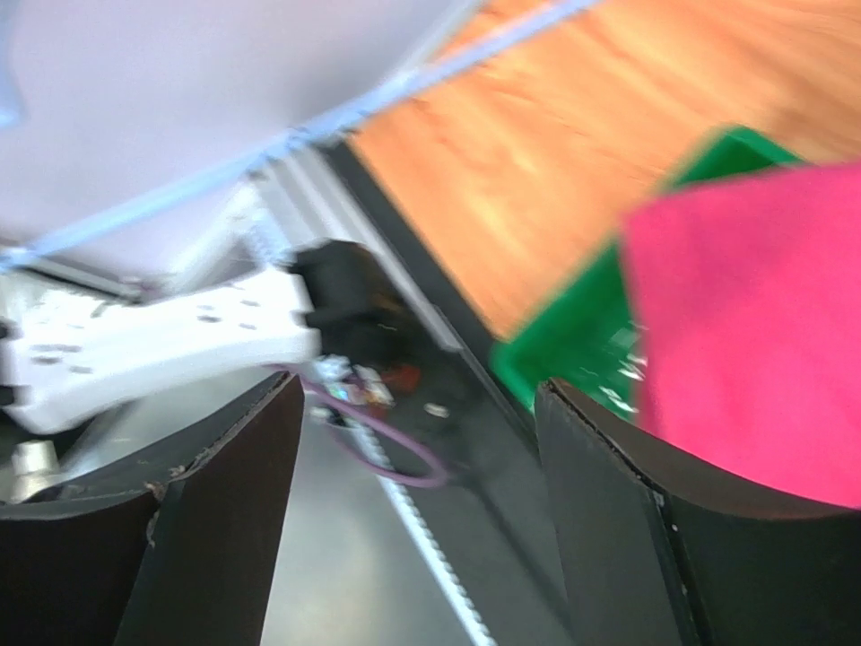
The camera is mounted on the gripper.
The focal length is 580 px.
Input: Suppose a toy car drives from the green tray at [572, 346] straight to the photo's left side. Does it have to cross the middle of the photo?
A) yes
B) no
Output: A
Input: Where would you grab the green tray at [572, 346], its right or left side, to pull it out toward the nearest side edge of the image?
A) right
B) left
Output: A
